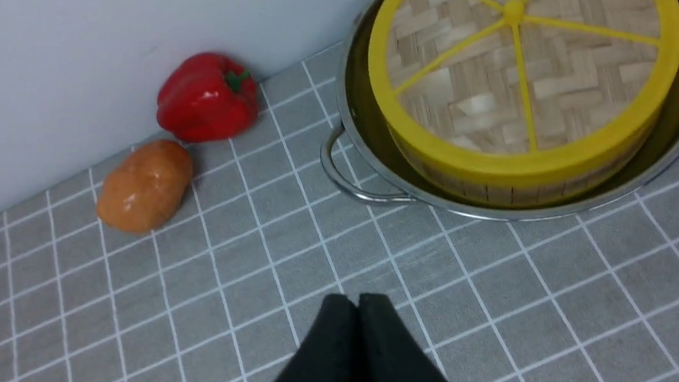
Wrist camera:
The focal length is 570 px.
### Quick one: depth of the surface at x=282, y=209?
The surface at x=282, y=209 lies at roughly 50.0 cm from the camera.

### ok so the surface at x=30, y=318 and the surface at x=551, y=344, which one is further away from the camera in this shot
Of the two, the surface at x=30, y=318 and the surface at x=551, y=344, the farther is the surface at x=30, y=318.

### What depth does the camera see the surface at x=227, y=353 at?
Relative to the camera, the surface at x=227, y=353 sits at a depth of 45.1 cm.

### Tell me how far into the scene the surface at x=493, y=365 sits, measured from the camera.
From the viewpoint of this photo, the surface at x=493, y=365 is 40.2 cm away.

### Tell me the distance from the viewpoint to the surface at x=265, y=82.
From where the picture was taken, the surface at x=265, y=82 is about 56.6 cm away.

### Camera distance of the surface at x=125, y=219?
The scene depth at the surface at x=125, y=219 is 49.2 cm.

